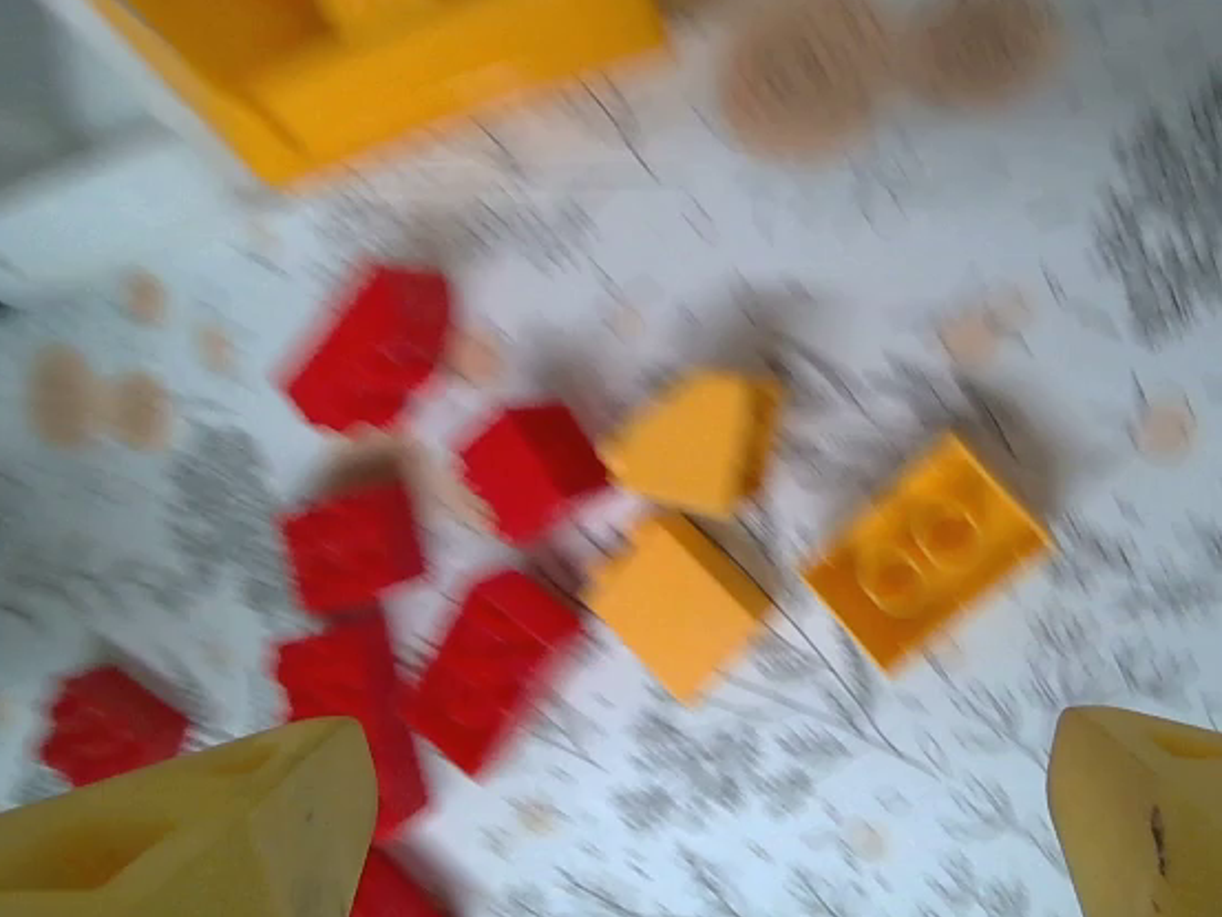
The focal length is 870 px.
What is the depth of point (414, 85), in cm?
20.9
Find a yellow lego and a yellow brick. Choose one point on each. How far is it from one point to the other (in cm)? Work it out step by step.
Yellow lego: at (946, 535), depth ≈ 18.6 cm
Yellow brick: at (697, 447), depth ≈ 19.6 cm
Offset in the image plane ≈ 5.7 cm
Depth offset = 19.6 - 18.6 = 1.0 cm
Distance = √(offset in the image plane² + depth offset²) = √(5.7² + 1.0²) = 5.8 cm
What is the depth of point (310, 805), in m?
0.081
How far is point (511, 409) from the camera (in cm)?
21.5
